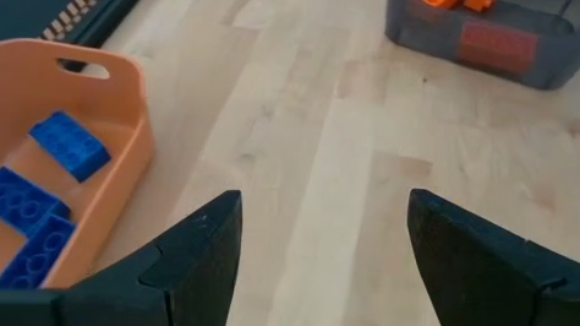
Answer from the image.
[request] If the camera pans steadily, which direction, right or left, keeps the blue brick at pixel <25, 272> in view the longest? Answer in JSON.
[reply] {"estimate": "left"}
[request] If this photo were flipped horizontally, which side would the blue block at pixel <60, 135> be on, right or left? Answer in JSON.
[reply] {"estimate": "right"}
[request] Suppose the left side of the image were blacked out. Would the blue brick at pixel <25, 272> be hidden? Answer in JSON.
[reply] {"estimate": "yes"}
